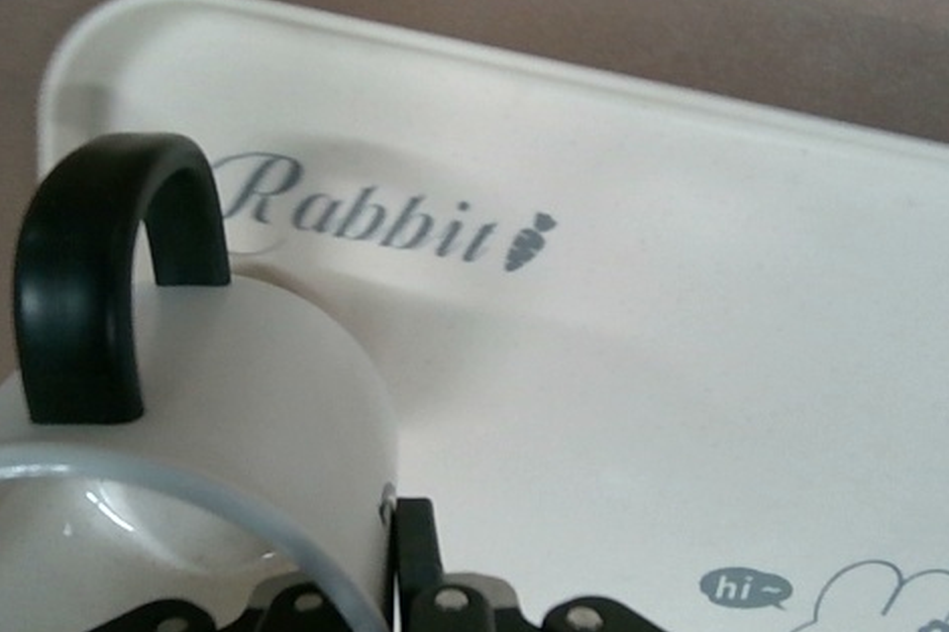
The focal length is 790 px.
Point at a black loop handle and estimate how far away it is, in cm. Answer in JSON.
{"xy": [114, 267], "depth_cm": 10.6}
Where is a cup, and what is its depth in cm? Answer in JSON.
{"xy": [235, 388], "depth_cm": 13.7}
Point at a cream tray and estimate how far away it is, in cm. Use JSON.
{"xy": [697, 348], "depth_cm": 19.6}
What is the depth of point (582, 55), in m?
0.171
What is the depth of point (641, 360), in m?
0.197
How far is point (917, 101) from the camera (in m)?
0.172
